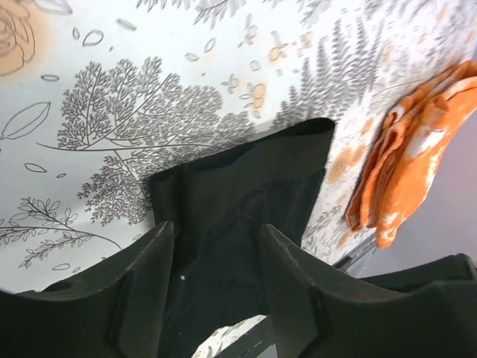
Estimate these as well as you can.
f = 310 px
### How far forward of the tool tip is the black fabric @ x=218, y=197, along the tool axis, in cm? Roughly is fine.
4 centimeters

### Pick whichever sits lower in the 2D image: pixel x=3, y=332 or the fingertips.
pixel x=3, y=332

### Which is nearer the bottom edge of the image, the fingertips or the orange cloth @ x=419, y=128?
the fingertips

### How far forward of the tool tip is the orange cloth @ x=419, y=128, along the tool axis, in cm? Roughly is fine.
21 centimeters

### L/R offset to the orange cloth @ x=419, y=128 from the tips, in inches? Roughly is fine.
9 inches right

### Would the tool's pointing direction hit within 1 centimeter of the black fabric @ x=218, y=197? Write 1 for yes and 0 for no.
0

